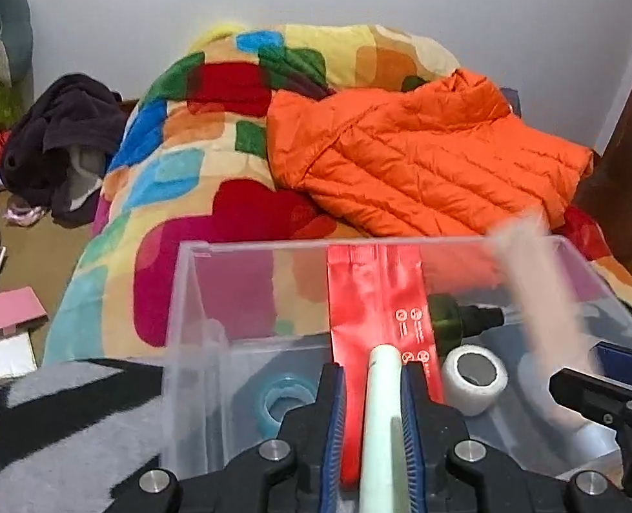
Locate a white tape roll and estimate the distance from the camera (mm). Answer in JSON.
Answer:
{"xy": [474, 378], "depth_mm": 211}

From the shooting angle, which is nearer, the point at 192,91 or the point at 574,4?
the point at 192,91

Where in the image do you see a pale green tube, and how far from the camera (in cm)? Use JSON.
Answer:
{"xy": [385, 459], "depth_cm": 10.0}

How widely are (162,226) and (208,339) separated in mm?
254

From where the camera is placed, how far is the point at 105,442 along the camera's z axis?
184 mm

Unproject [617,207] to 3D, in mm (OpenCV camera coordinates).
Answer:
(1724, -312, 1800)

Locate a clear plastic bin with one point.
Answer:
(197, 323)

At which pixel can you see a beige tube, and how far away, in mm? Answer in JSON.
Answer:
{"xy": [539, 297], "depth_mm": 181}

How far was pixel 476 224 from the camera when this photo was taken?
0.46 metres

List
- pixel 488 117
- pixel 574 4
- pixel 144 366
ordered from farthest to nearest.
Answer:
pixel 574 4 → pixel 488 117 → pixel 144 366

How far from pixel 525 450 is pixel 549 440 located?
2.1 cm

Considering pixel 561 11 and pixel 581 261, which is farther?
pixel 561 11

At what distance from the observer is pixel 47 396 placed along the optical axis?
0.20 m

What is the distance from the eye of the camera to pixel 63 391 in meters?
0.21

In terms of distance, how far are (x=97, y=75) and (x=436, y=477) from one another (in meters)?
1.83

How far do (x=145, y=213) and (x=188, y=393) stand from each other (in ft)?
1.25

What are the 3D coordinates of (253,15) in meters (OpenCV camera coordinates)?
(-0.284, -0.958, 1.369)

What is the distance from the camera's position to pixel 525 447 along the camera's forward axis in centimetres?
19.6

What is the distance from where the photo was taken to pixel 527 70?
5.376 ft

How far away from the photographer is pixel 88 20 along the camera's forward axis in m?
1.20

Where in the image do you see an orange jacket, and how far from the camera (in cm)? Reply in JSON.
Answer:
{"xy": [429, 162], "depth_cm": 50.3}

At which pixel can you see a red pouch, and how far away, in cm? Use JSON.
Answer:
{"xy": [377, 304], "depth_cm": 20.5}

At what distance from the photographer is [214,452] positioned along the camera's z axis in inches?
7.15
